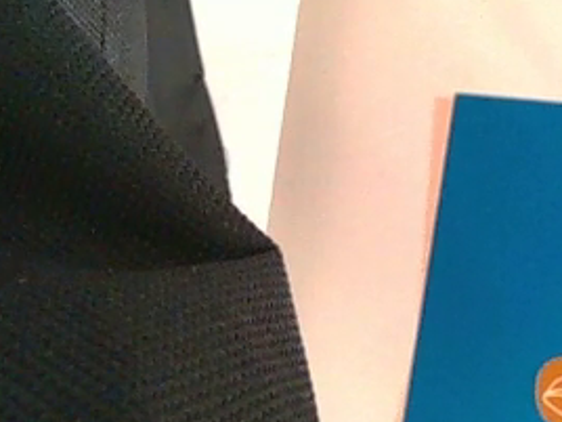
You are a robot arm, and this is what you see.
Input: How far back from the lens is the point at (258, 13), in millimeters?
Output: 643 mm.
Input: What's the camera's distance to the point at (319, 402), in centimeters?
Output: 72.6 cm.
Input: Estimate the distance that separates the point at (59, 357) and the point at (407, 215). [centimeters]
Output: 64.2 cm.
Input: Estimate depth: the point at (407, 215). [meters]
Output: 0.704 m.
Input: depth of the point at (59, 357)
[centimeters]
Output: 7.4 cm.
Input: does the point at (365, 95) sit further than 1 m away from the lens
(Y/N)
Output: N.
